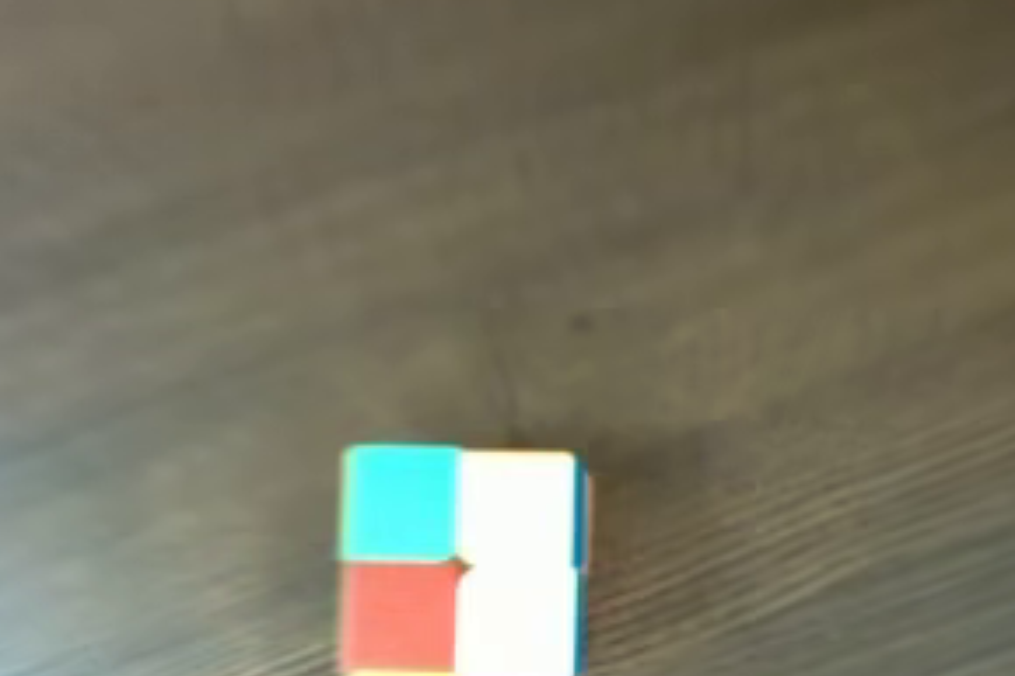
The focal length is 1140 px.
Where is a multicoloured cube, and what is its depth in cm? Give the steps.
Location: (460, 520)
Endpoints: (344, 565), (586, 565)
Size in the image = 586 - 344 = 242 px
True size ≈ 5.1 cm
Depth = focal length · true size / size in the image = 1140 · 5.1 / 242 = 24.0 cm
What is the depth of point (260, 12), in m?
0.309
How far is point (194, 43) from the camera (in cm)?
30.8
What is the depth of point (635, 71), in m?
0.308
